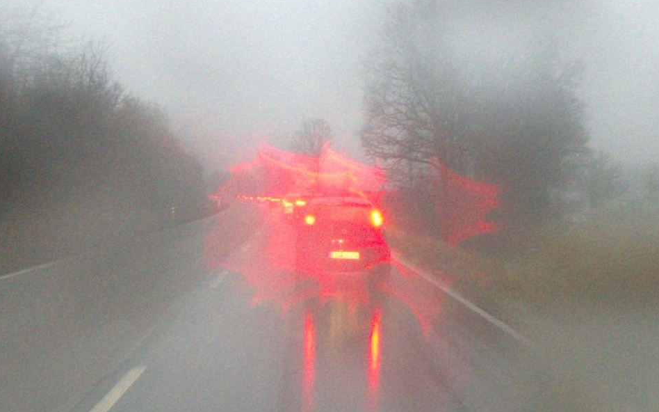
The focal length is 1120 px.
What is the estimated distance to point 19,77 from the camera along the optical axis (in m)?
41.3

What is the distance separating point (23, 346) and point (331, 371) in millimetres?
7936

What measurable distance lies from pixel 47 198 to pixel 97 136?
13838 mm

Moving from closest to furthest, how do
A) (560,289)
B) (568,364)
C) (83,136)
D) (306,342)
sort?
(568,364), (560,289), (306,342), (83,136)

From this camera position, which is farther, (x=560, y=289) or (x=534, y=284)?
(x=534, y=284)

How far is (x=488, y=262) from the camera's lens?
75.4 ft

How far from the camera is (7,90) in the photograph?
40.2m

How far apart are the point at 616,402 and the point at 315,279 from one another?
10.4m

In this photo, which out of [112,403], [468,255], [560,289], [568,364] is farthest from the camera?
[468,255]

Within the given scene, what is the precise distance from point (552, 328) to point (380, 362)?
610cm

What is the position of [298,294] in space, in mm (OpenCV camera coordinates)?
(-505, 1374, 18452)

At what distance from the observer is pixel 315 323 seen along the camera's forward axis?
60.5ft

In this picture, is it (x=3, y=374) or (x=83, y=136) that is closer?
(x=3, y=374)

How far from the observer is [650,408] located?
26.9ft

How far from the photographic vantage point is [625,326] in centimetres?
1393

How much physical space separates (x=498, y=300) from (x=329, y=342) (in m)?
3.50

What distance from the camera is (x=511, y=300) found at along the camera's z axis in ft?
54.1

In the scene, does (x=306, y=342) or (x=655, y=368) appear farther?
(x=306, y=342)

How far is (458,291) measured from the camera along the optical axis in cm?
1836

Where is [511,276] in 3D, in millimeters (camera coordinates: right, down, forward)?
(3128, 1151, 19253)

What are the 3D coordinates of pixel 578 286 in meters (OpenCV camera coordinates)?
(3.94, 1.20, 17.69)

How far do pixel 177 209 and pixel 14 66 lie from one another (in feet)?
57.7

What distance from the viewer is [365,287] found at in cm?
1848
